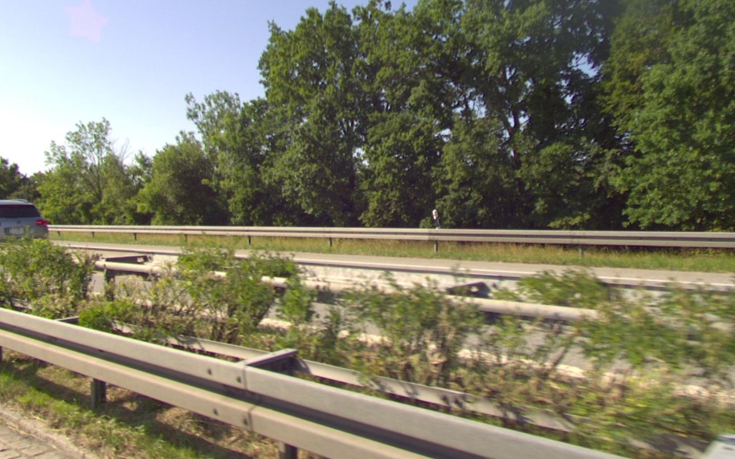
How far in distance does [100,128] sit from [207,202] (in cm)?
2895

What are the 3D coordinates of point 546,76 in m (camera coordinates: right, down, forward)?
(10.27, -8.57, 35.83)

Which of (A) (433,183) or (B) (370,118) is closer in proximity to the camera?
(A) (433,183)

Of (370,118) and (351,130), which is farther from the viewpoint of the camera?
(370,118)

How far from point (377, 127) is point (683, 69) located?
22.2 m

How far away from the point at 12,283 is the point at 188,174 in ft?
165

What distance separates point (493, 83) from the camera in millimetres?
38684

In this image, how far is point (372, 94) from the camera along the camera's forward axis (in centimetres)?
5003

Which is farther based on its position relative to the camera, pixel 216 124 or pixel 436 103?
pixel 216 124

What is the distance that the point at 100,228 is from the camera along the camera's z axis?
13.5 metres

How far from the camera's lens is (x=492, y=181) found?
37.6m

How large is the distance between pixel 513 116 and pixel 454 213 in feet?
31.7

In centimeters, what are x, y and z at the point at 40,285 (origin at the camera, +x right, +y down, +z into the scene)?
(-520, 86, 947)

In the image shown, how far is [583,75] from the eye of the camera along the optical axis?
3901cm

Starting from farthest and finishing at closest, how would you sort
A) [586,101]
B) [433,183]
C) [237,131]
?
[237,131] > [433,183] > [586,101]

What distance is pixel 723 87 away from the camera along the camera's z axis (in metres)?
23.4

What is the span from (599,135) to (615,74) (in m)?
4.29

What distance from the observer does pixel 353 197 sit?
48928mm

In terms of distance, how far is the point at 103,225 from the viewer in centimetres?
1356

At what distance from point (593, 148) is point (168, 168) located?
3799 centimetres

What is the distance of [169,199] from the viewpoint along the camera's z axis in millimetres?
58479

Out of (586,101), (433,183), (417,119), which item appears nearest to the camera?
(586,101)

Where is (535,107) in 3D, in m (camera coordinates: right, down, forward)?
(10.32, -7.36, 38.50)
